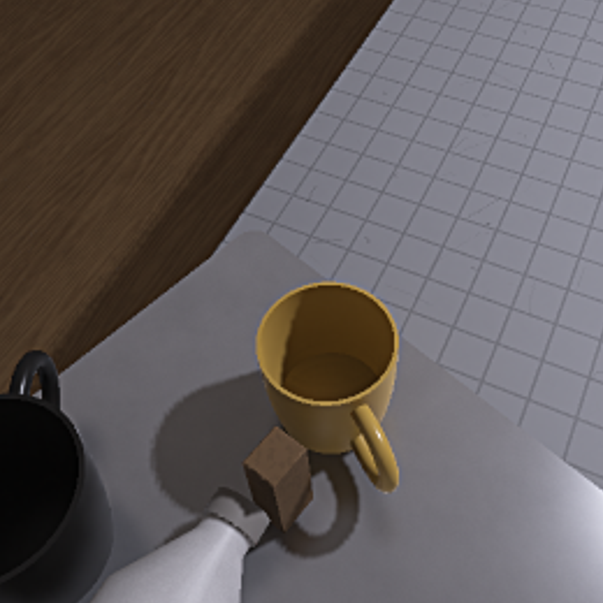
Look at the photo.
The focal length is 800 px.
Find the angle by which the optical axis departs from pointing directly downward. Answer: 34°
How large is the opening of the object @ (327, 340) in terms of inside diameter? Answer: 6.8 cm
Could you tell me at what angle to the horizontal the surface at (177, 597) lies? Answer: 31°
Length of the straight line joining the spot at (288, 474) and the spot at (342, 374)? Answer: 9.9 cm
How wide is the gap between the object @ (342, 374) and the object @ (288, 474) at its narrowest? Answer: 1.3 cm
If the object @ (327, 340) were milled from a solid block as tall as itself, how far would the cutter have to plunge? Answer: 6.3 cm
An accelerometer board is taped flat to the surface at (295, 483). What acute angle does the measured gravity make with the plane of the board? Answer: 0°
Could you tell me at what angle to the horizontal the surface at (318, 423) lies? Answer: 87°
